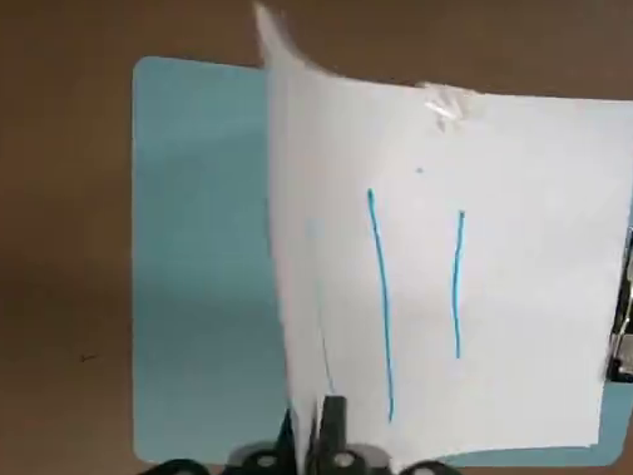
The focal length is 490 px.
> How far does the camera sit from the clipboard located at x=201, y=272 (centimeters)? No need to be exact.
Roughly 26 cm.
> What is the distance between the camera and the paper located at x=470, y=272 (centimeters)? No need to be exact.
Maybe 27 cm.
> 10 cm — is point x=537, y=387 closer than that to the camera? Reply YES or NO.
NO
